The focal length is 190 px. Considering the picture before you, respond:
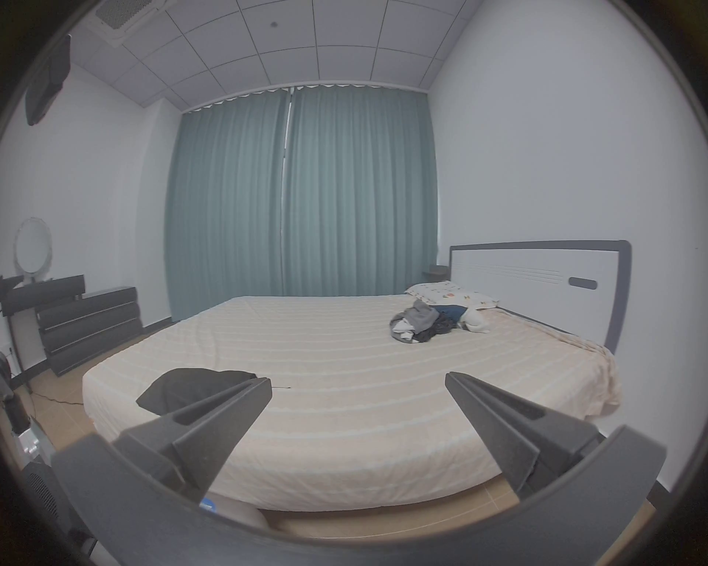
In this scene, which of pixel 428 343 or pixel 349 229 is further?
pixel 349 229

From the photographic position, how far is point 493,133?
0.950 m

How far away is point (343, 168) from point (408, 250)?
43.59 inches

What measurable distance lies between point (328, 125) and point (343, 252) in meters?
1.459

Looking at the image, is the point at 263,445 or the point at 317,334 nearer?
the point at 263,445

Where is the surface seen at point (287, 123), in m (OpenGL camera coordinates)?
(-0.749, 1.794, -1.694)

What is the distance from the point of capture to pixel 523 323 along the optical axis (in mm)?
835

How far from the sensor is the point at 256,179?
1.776 meters

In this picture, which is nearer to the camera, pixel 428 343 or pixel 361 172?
pixel 428 343

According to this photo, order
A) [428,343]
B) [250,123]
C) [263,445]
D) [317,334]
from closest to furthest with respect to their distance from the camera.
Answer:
[263,445]
[428,343]
[317,334]
[250,123]

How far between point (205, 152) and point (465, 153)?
2835 millimetres

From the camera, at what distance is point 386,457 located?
0.921ft

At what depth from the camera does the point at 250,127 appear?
5.478 ft

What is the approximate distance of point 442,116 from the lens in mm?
1537

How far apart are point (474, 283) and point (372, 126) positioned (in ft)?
6.383

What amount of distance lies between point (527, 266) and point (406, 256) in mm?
1249

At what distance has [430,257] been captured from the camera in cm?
204.7

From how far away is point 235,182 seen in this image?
176.1cm

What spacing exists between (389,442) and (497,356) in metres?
0.533

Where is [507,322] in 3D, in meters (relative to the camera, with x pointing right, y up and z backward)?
(0.850, -0.217, -0.875)

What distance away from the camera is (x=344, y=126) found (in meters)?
1.754

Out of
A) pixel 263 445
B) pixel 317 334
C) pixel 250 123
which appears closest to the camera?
pixel 263 445

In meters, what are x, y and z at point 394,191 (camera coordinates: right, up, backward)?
(0.433, 0.971, -1.892)
